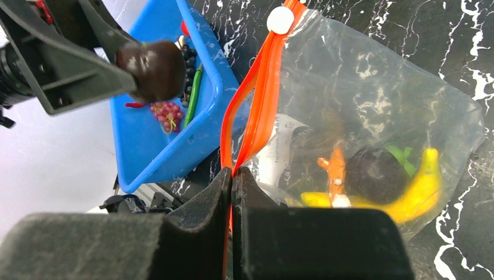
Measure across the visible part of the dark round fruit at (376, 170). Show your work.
Actual size ≈ 7.2 cm
Edge pixels: (375, 202), (378, 147)
Size in the image = √((378 - 375)² + (202 - 147)²) = 55 px
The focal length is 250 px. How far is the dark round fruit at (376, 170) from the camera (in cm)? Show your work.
Depth = focal length × actual size / size in the image = 250 × 7.2 / 55 = 32.7 cm
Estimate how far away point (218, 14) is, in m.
0.61
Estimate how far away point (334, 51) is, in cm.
39.3
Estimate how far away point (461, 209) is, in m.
0.27
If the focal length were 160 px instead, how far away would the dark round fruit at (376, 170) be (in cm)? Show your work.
Depth = focal length × actual size / size in the image = 160 × 7.2 / 55 = 20.9 cm
